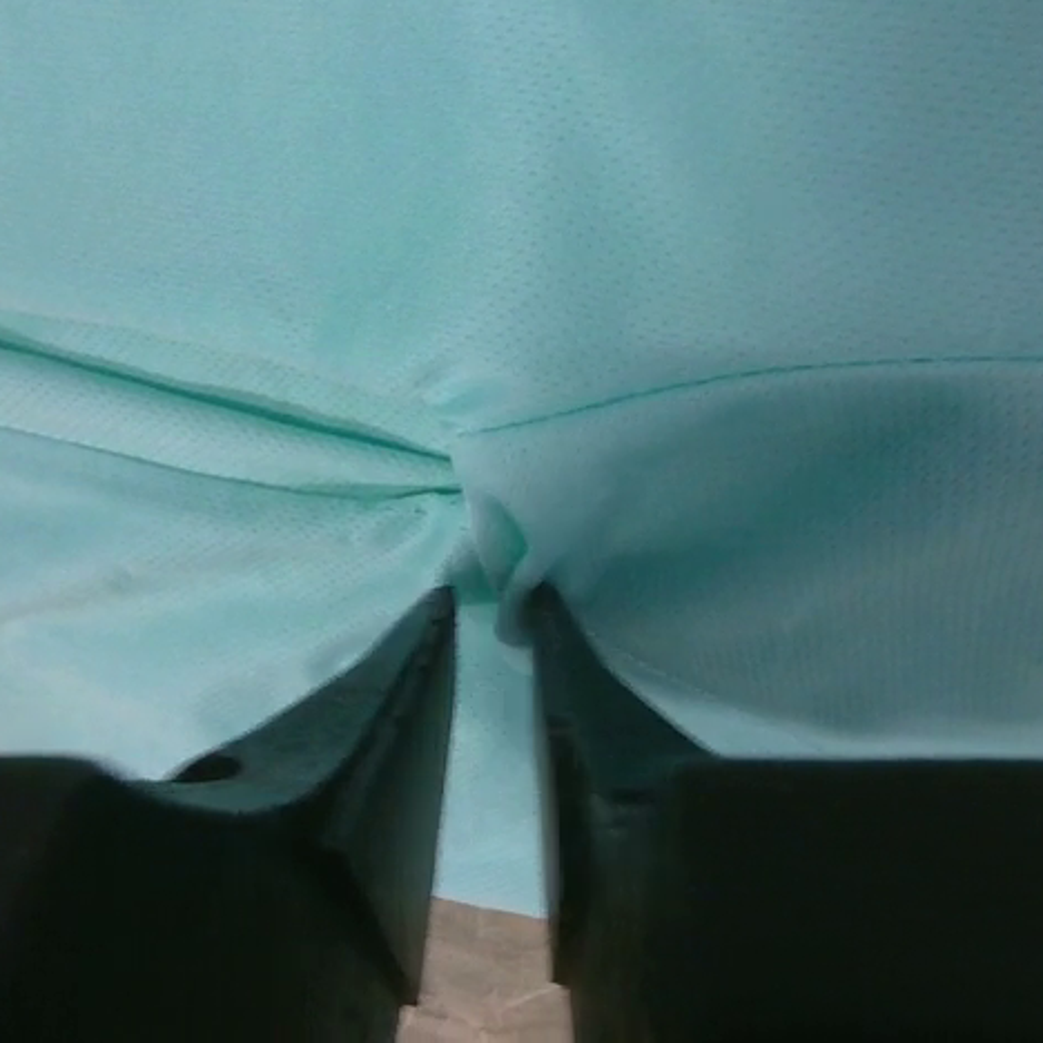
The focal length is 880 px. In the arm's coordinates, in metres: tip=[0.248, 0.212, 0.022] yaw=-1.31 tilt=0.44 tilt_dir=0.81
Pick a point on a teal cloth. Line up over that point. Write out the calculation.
Teal cloth: pixel (761, 308)
Spot straight below the gripper: (492, 612)
Offset right in the picture ≈ 0.039 m
Offset up in the picture ≈ 0.056 m
Picture right, in the arm's axes = (cos(yaw), sin(yaw)) = (cos(-1.31), sin(-1.31)) = (0.258, -0.966)
Picture up, in the arm's axes = (-sin(yaw), cos(yaw)) = (0.966, 0.258)
Move = offset right · picture right + offset up · picture up = 0.039 · (0.258, -0.966) + 0.056 · (0.966, 0.258) = (0.064, -0.023) m
Goal = tip + move = (0.248, 0.212) + (0.064, -0.023) = (0.312, 0.189) m
Length of the move = √(0.064² + (-0.023)²) = 0.068 m
Lined up before the move (within 0.02 m)? 0.068 ≥ 0.02, so no
